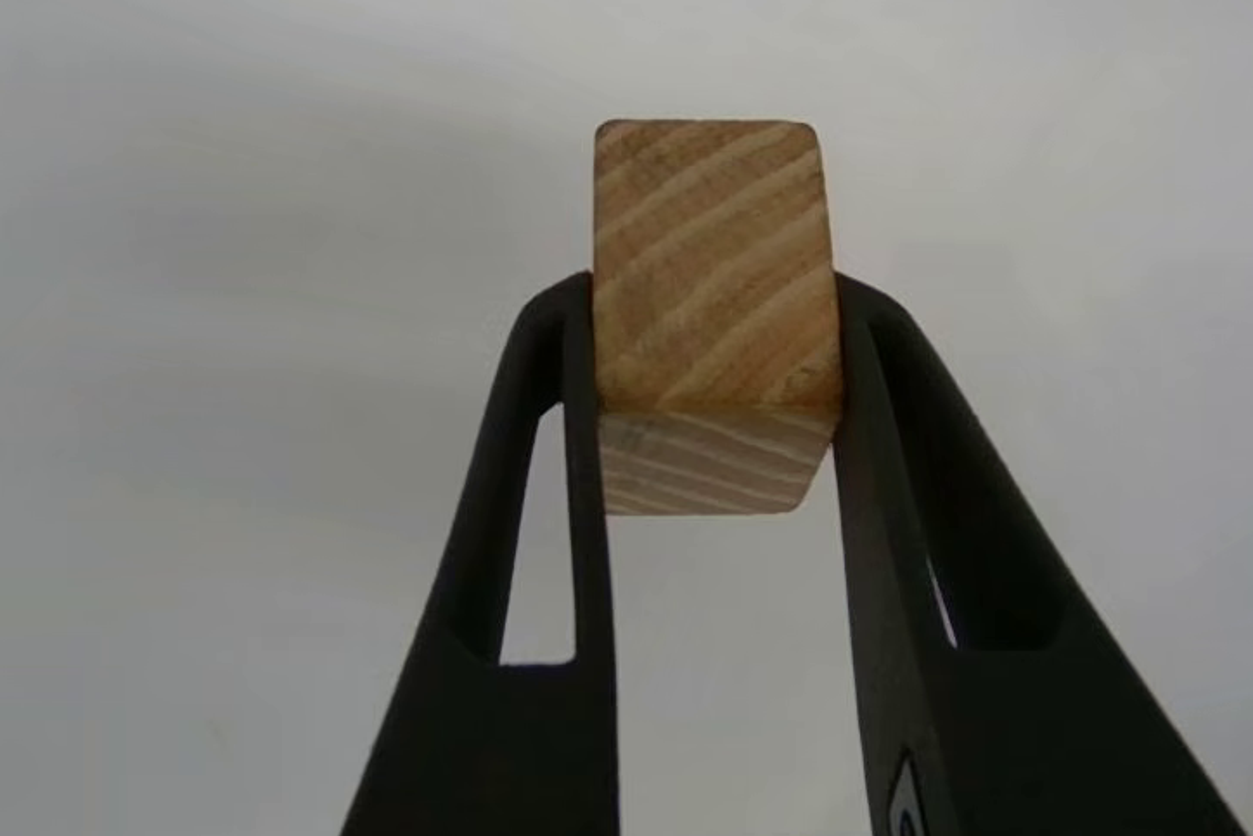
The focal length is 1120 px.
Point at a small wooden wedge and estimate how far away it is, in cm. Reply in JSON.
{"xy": [715, 302], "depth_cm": 11.9}
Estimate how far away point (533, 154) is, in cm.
23.2
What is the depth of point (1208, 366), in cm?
26.9
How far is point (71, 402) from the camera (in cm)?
23.2
